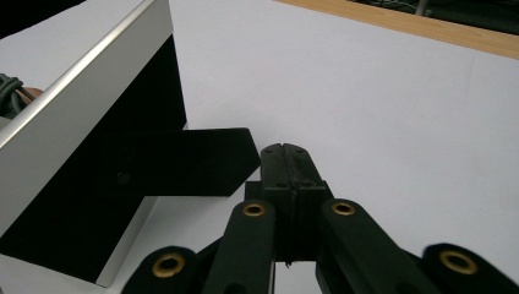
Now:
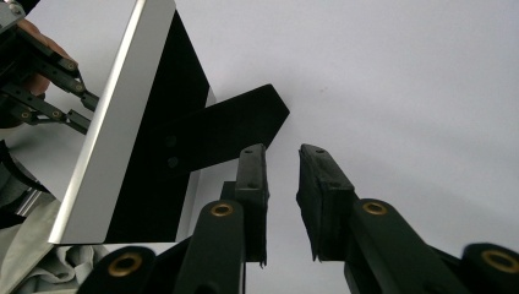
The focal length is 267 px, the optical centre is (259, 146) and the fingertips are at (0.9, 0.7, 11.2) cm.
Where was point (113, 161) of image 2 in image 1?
[49, 149]
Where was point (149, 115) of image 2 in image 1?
[111, 118]
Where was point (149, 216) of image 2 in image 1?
[74, 238]
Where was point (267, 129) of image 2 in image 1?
[235, 173]
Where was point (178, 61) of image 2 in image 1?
[160, 80]
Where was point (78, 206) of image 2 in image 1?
out of view
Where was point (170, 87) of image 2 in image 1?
[143, 101]
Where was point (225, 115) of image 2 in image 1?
[195, 145]
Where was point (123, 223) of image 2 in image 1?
[33, 232]
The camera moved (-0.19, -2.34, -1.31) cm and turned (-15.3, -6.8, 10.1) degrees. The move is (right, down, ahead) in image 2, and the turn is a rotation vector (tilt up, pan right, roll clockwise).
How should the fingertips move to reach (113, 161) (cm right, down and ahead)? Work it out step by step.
Match in image 1: (49, 149)
Lens distortion: small
Without the rotation = (49, 149) rotated by (15.3, 6.8, -10.1) degrees = (91, 112)
Parallax in y = 112 - 161 = -49 px
Pixels from centre = 112 - 146 = -34 px
Depth = (focal length · move down - pixels from centre · move ahead) / parallax = (267 · (-2.34) - (-34) · (-1.31)) / (-49) = (-624.78 - 44.54) / (-49) = -669.32 / (-49) = 13.7 cm
Right of the camera = (x - centre x) · depth / focal length = (113 - 259) · 13.7 / 267 = -7.5 cm
Down from the camera = (y - centre y) · depth / focal length = (161 - 146) · 13.7 / 267 = 0.8 cm
Offset = (right, down, depth) - fingertips = (-7.5, 0.8, 13.7) - (0.9, 0.7, 11.2) = (-8.4, 0.1, 2.5) cm
Between the fingers? no
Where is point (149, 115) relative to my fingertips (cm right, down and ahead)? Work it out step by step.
Match in image 1: (111, 118)
Lens distortion: small
Without the rotation = (111, 118) rotated by (15.3, 6.8, -10.1) degrees = (135, 71)
Parallax in y = 71 - 115 = -44 px
Pixels from centre = 71 - 146 = -75 px
Depth = (focal length · move down - pixels from centre · move ahead) / parallax = (267 · (-2.34) - (-75) · (-1.31)) / (-44) = (-624.78 - 98.25) / (-44) = -723.03 / (-44) = 16.4 cm
Right of the camera = (x - centre x) · depth / focal length = (149 - 259) · 16.4 / 267 = -6.8 cm
Down from the camera = (y - centre y) · depth / focal length = (115 - 146) · 16.4 / 267 = -1.9 cm
Offset = (right, down, depth) - fingertips = (-6.8, -1.9, 16.4) - (0.9, 0.7, 11.2) = (-7.7, -2.6, 5.2) cm
Between the fingers? no
